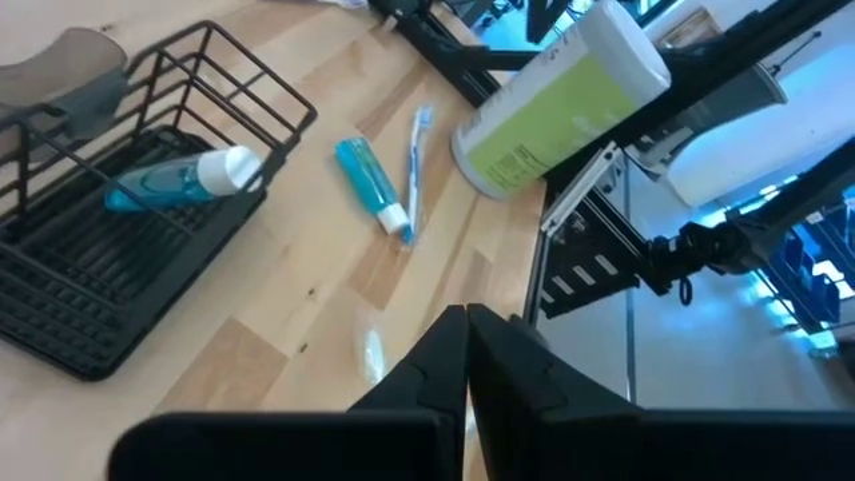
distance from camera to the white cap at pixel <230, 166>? 20.5 centimeters
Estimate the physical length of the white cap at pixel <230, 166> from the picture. 2.9 centimeters
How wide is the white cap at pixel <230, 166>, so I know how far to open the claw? 2.0 centimeters
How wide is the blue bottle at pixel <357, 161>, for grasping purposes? 2.9 centimeters
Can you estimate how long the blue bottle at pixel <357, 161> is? 9.1 centimeters
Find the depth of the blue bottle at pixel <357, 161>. 37.5 centimeters
